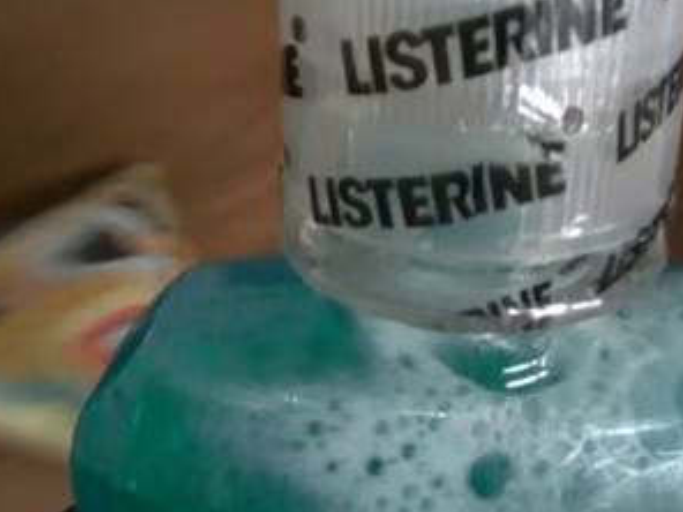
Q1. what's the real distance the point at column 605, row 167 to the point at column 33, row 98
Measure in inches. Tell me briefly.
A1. Around 12.8 in.

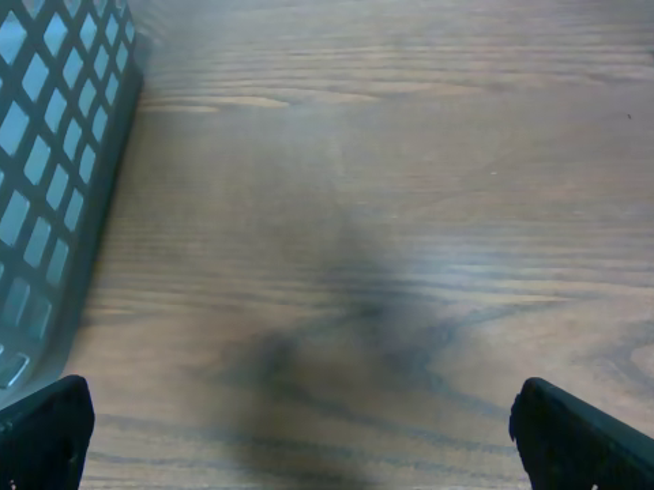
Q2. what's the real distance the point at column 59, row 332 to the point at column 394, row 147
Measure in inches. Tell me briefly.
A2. Around 10.2 in.

